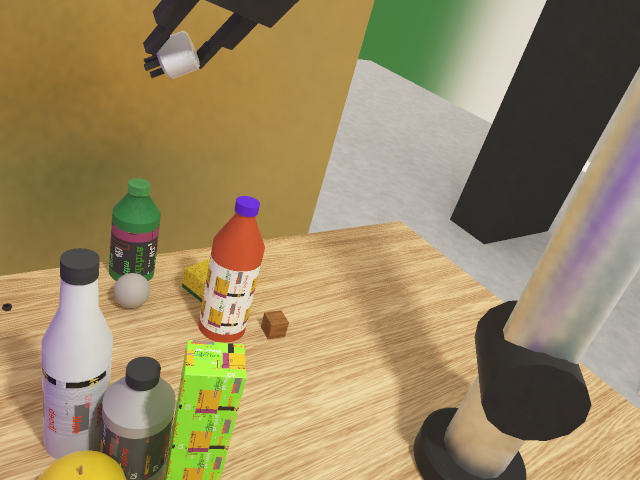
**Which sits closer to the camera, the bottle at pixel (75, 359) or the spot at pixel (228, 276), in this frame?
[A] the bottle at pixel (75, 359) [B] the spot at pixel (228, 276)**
A

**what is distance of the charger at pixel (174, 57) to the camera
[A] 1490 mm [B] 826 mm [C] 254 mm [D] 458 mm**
D

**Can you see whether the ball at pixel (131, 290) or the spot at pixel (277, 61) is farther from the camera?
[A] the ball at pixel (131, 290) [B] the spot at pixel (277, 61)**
B

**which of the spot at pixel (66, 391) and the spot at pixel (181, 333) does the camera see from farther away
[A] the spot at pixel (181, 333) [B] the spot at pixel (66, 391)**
A

